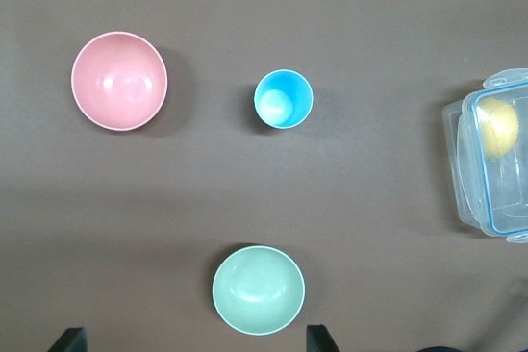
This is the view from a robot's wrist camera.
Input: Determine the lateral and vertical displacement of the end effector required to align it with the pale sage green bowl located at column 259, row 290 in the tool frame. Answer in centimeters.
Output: Shift 7.3 centimeters right and 14.1 centimeters down.
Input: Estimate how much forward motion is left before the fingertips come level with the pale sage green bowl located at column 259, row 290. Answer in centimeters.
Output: Approx. 41.2 centimeters.
